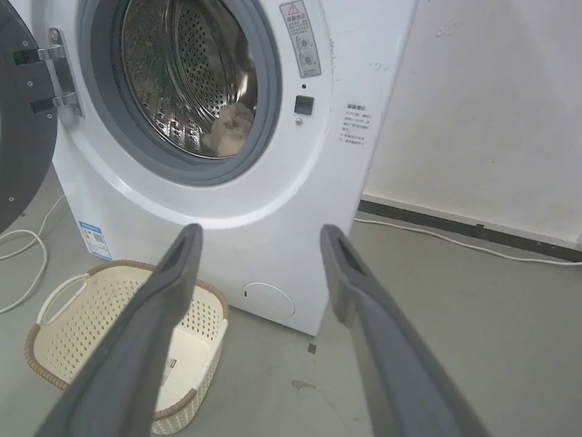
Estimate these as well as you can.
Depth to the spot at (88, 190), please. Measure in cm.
57.6 centimeters
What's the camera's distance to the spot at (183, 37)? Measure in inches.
29.2 inches
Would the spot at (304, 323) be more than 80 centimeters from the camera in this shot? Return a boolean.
False
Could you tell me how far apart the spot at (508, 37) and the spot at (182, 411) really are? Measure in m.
0.995 meters
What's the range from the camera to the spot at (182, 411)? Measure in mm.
396 millimeters
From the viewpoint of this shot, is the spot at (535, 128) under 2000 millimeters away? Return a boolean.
True
